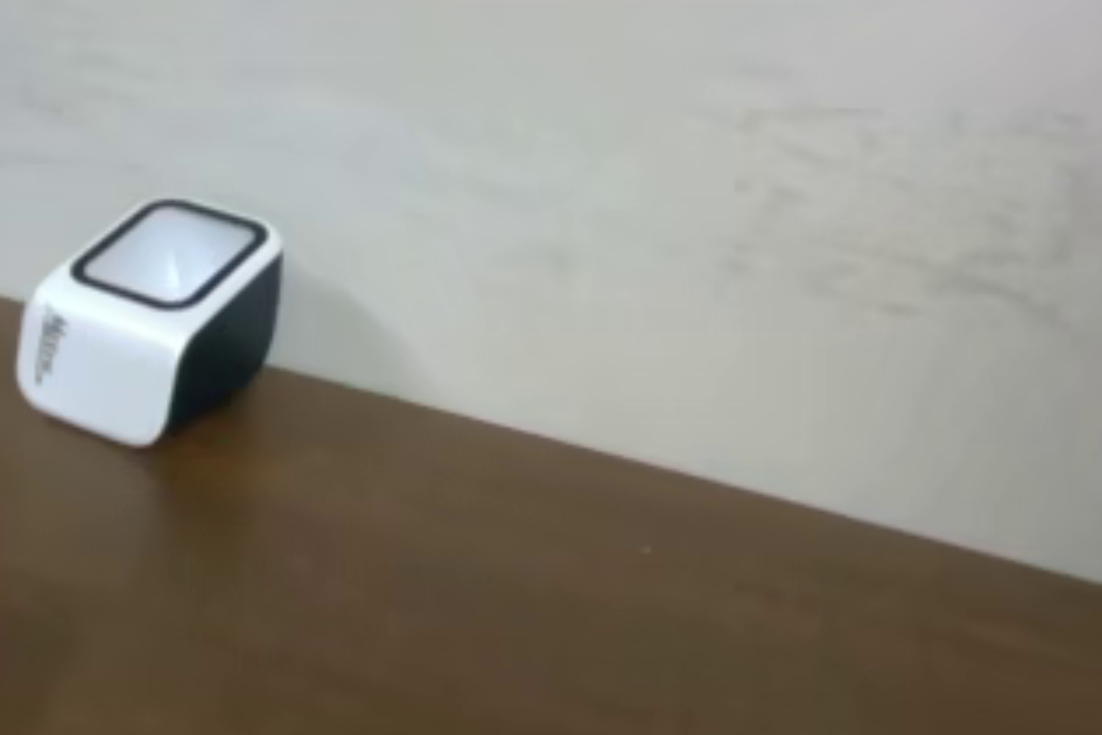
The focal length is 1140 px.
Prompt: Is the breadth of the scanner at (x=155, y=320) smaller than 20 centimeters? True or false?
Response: true

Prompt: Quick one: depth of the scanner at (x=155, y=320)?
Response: 53.0 centimeters

